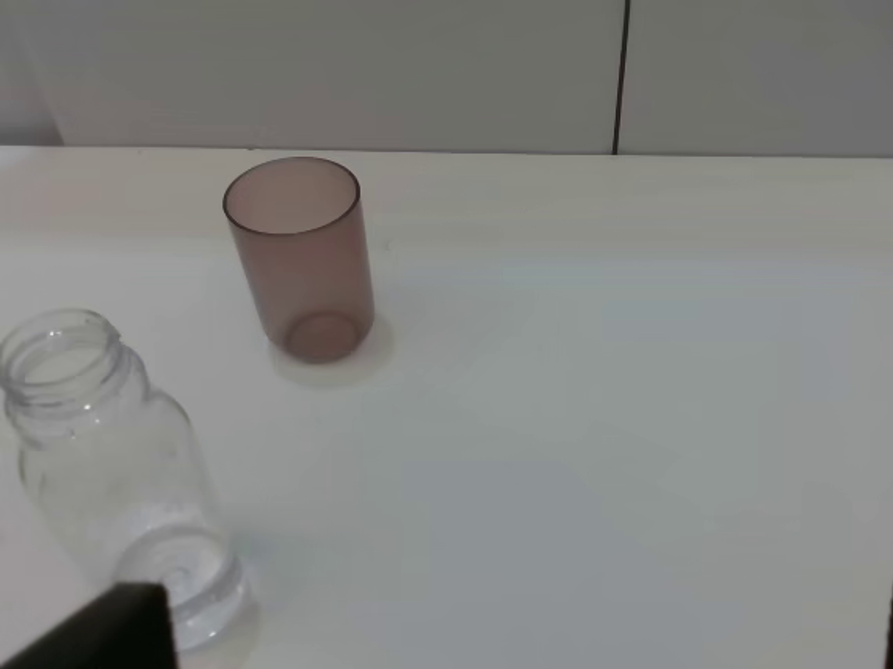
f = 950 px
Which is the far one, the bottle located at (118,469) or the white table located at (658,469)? white table
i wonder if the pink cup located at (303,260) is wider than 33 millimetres yes
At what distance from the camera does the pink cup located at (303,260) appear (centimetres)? 48.6
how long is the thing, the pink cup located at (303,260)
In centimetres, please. 11.3
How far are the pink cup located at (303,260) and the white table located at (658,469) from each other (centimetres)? 20.9
